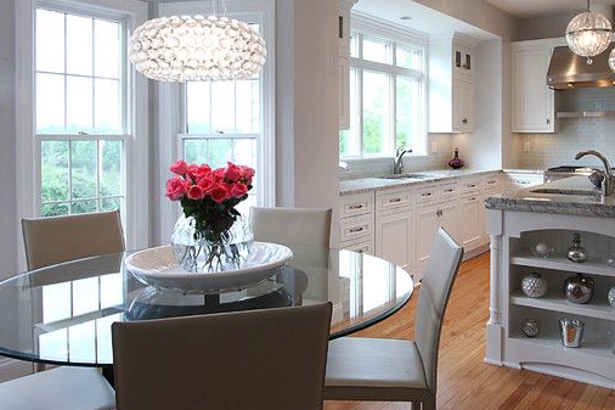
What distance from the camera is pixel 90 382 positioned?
2.08m

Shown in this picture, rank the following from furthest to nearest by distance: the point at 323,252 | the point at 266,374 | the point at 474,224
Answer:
1. the point at 474,224
2. the point at 323,252
3. the point at 266,374

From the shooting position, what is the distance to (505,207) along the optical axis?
10.1 feet

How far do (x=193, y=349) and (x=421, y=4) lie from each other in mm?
4212

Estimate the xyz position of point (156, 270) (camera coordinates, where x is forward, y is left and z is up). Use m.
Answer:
(2.04, 0.49, -0.21)

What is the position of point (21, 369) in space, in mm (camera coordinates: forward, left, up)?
(3382, 1494, -849)

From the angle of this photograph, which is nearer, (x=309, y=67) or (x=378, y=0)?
(x=309, y=67)

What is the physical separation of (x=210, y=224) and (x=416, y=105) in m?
4.64

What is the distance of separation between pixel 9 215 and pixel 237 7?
1704mm

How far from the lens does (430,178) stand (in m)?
5.27

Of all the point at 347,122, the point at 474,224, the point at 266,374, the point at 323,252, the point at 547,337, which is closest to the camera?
the point at 266,374

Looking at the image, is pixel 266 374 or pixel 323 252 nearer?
pixel 266 374

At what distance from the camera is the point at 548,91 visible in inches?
253

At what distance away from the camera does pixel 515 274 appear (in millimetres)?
3225

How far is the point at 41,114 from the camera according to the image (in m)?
3.38

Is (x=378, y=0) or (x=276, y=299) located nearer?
(x=276, y=299)

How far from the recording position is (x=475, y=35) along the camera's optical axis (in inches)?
246

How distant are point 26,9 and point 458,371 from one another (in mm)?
2986

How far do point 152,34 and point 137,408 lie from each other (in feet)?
4.58

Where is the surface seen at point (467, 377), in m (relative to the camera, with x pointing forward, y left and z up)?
(3.12, -0.85, -0.89)

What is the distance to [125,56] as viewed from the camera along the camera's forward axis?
12.4 ft

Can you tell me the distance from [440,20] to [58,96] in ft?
11.6

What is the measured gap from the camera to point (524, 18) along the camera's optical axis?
679 centimetres
